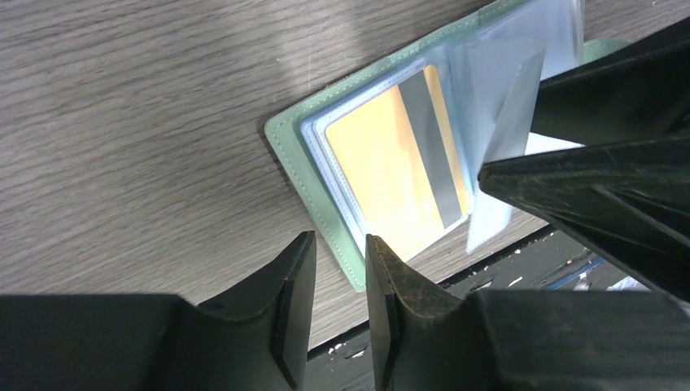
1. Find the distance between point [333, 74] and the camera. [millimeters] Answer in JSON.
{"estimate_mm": 139}
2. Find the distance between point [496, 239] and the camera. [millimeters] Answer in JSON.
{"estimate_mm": 228}
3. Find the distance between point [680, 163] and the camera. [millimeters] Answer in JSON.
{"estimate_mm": 90}
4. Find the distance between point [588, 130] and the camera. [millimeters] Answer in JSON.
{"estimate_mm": 146}
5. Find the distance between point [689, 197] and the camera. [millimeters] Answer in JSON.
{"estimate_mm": 97}
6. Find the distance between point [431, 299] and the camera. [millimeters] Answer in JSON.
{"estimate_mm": 78}
